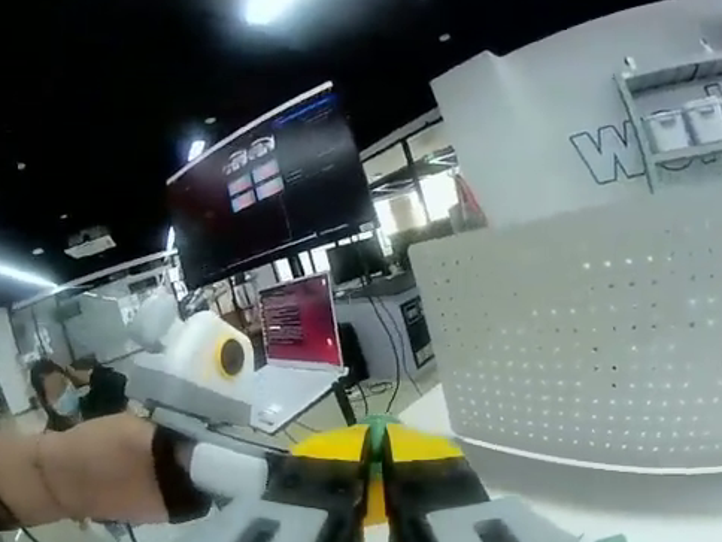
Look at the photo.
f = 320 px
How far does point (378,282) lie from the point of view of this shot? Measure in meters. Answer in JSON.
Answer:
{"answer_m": 3.03}
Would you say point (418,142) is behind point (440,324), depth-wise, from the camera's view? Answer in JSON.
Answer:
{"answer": true}
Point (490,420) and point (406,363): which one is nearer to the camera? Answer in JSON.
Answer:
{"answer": "point (490,420)"}
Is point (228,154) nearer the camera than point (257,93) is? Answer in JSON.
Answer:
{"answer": true}
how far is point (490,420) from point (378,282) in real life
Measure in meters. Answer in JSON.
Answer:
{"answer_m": 2.59}
